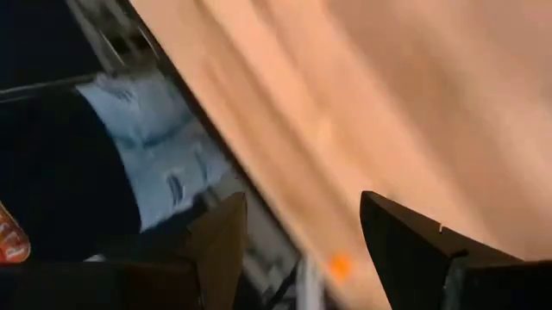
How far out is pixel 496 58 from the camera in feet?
0.518

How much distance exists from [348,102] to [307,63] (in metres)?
0.047

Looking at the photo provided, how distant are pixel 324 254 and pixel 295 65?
20.4 centimetres

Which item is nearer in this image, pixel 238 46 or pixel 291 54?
pixel 291 54

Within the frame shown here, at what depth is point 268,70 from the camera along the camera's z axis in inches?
10.04

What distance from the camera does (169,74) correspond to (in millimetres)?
349

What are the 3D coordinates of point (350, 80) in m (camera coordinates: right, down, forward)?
(0.053, -0.057, 0.214)

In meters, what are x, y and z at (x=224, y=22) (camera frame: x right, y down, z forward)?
(-0.054, -0.125, 0.263)

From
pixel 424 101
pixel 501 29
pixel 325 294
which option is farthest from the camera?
pixel 325 294

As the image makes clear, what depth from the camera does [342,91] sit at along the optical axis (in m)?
0.222

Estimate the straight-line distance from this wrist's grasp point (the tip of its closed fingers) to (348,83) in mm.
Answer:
136

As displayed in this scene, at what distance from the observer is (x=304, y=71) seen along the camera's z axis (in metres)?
0.234

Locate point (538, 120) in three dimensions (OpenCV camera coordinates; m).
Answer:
(0.147, -0.020, 0.158)

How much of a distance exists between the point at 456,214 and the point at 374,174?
0.216 ft

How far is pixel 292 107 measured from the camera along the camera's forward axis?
25.6 cm

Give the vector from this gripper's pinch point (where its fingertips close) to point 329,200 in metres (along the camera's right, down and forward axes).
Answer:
(0.037, 0.026, 0.166)

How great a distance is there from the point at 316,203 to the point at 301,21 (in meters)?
0.171

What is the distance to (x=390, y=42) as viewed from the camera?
0.614 feet

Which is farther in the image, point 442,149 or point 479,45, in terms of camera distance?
point 442,149

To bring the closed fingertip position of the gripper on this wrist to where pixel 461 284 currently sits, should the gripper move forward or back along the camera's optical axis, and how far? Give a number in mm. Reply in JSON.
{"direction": "back", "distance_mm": 55}

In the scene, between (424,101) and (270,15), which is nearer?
(424,101)

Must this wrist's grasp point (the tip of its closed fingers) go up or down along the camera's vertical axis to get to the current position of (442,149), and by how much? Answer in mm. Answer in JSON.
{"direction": "up", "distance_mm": 22}

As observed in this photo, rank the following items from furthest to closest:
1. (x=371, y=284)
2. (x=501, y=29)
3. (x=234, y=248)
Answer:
1. (x=371, y=284)
2. (x=501, y=29)
3. (x=234, y=248)

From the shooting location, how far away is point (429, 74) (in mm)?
181

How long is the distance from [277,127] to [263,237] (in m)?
0.163

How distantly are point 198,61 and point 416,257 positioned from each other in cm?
29.7

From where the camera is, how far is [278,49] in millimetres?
241
